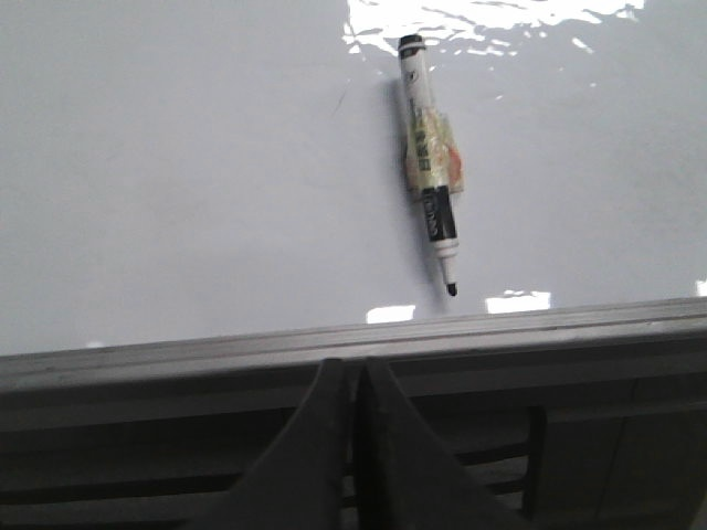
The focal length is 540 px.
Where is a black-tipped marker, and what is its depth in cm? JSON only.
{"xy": [431, 163], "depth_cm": 27.8}
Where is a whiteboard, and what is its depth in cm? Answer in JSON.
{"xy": [166, 166], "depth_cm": 29.0}
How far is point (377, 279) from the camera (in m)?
0.29
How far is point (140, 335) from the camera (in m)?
0.28
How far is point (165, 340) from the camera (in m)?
0.28
